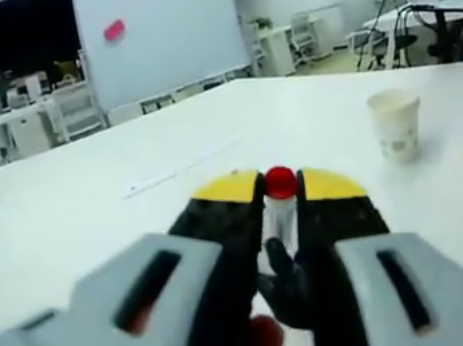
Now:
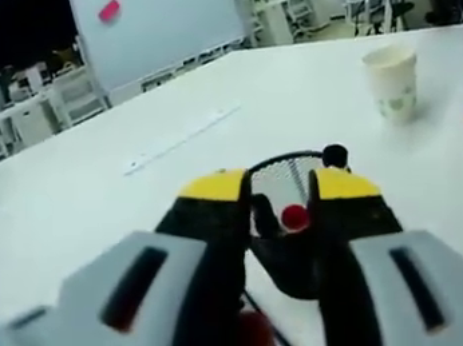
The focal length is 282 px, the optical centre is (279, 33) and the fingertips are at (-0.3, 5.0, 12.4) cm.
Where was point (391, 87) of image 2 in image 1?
[394, 129]
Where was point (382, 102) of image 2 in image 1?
[384, 143]
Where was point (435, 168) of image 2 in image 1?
[434, 206]
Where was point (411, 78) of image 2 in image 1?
[414, 120]
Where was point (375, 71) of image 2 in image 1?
[378, 114]
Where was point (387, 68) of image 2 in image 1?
[390, 112]
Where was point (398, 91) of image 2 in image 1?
[400, 133]
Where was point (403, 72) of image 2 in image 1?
[406, 115]
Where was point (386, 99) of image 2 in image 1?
[388, 141]
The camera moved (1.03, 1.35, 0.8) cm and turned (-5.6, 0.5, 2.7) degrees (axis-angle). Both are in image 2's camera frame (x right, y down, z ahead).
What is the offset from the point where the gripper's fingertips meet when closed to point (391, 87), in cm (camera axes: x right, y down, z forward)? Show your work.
Match in image 1: (394, 129)
Lens distortion: too large to triangulate
Depth ~ 32.6 cm
Right of the camera ~ 13.9 cm
Down from the camera ~ 6.7 cm
Offset = (right, down, depth) - fingertips = (13.9, 6.7, 32.6) - (-0.3, 5.0, 12.4) = (14.2, 1.7, 20.2) cm
Between the fingers? no
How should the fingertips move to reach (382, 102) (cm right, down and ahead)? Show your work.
Match in image 1: (384, 143)
Lens distortion: too large to triangulate
Depth ~ 34.5 cm
Right of the camera ~ 13.5 cm
Down from the camera ~ 9.0 cm
Offset = (right, down, depth) - fingertips = (13.5, 9.0, 34.5) - (-0.3, 5.0, 12.4) = (13.8, 4.0, 22.1) cm
Between the fingers? no
